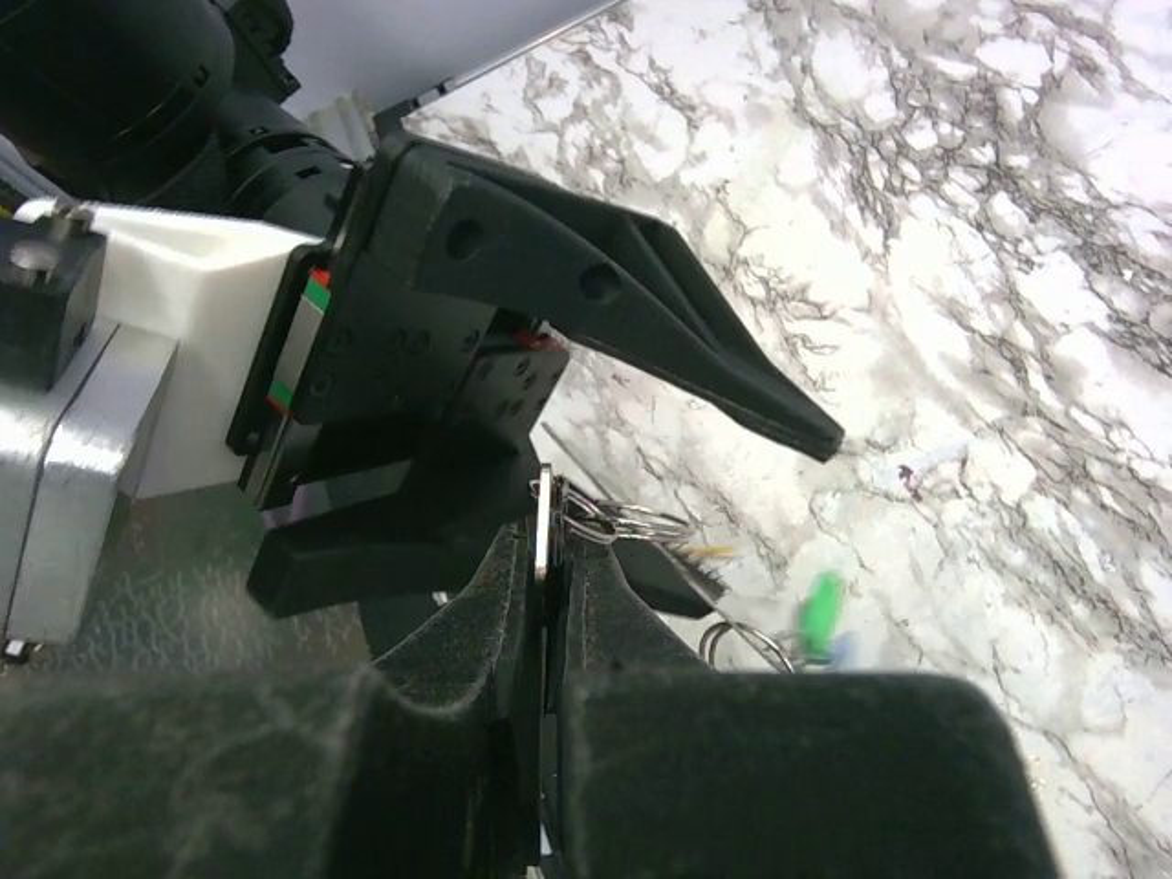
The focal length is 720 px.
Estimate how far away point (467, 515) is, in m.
0.183
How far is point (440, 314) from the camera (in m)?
0.157
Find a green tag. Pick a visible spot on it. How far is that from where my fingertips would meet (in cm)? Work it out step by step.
Where the fingertips would meet: pixel (563, 539), depth ≈ 14.9 cm
Green tag: pixel (819, 608), depth ≈ 42.6 cm
Forward = object depth - fingertip depth = 42.6 - 14.9 = 27.7 cm
Right of the fingertips ≈ 14.1 cm
Down from the fingertips ≈ 7.8 cm
Straight-line distance = √(forward² + right² + down²) = √(27.7² + 14.1² + 7.8²) = 32.0 cm
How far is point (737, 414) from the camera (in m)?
0.171
